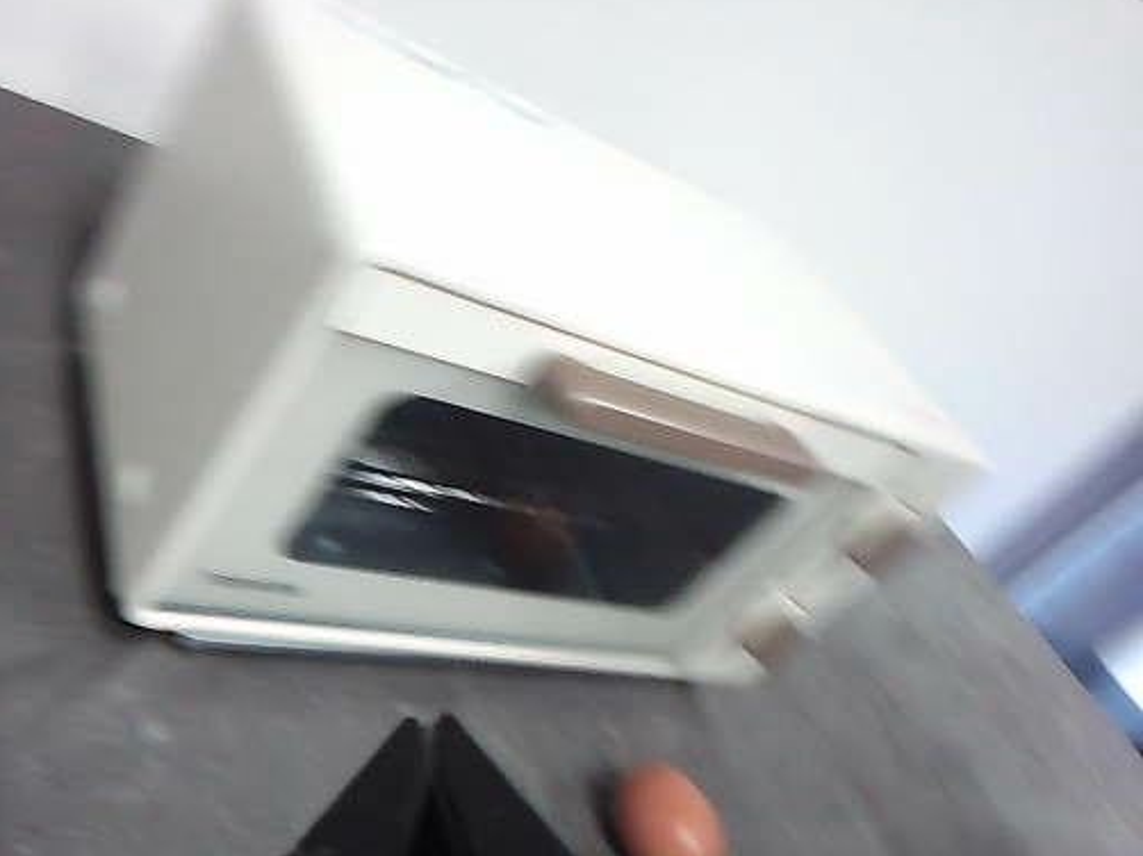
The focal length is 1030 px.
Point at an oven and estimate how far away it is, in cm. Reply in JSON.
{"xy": [461, 404], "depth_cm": 35.2}
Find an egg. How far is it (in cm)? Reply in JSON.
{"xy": [668, 829], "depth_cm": 46.6}
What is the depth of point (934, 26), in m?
0.845
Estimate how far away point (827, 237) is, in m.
0.989
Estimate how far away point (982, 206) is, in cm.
102.0
